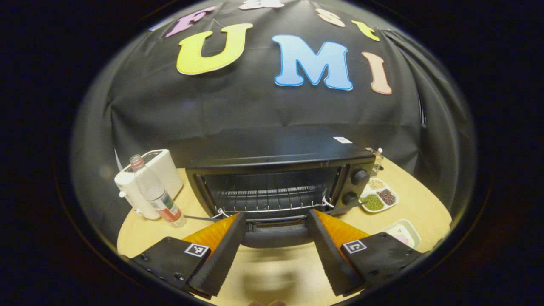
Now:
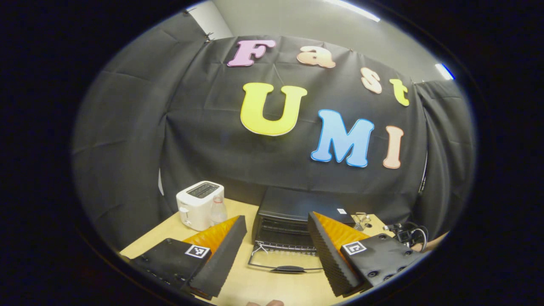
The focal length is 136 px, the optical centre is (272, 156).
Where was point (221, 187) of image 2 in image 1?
[164, 151]
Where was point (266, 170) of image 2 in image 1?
[219, 115]
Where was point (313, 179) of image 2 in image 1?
[287, 113]
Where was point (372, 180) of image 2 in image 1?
[365, 107]
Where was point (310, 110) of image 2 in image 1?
[261, 39]
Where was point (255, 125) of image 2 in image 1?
[193, 66]
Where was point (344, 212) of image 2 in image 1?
[347, 141]
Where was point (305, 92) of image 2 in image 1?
[250, 25]
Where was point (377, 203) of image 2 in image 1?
[378, 136]
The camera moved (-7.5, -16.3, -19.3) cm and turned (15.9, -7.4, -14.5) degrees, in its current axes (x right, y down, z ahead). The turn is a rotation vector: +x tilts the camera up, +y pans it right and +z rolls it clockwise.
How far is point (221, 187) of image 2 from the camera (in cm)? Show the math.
Match in image 1: (164, 151)
Lens distortion: too large to triangulate
Depth ≈ 59.8 cm
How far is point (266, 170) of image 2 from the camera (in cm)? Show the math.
Match in image 1: (219, 115)
Lens distortion: too large to triangulate
Depth ≈ 72.6 cm
